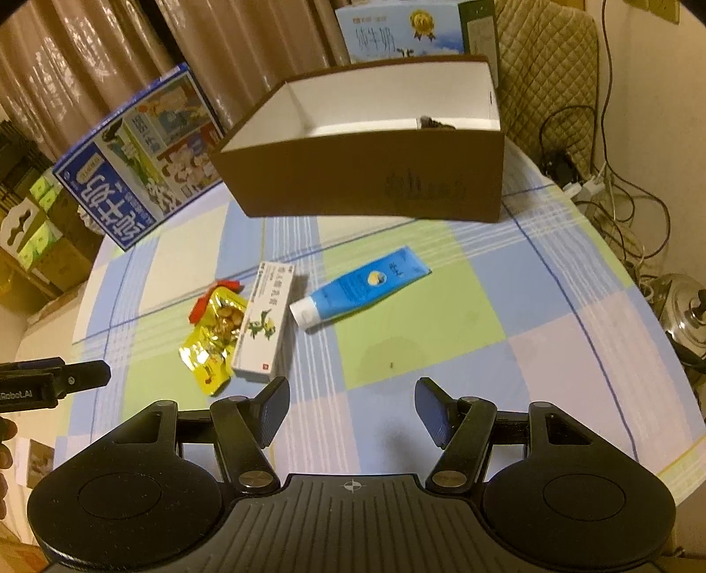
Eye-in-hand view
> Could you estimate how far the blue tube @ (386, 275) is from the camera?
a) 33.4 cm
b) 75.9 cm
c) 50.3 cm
a
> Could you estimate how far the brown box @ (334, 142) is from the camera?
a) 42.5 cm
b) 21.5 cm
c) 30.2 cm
c
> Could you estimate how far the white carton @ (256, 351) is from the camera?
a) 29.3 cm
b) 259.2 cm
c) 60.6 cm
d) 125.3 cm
a
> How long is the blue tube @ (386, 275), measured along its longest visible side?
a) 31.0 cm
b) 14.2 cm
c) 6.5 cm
b
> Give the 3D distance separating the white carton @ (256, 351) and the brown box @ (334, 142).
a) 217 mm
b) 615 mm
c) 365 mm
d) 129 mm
a
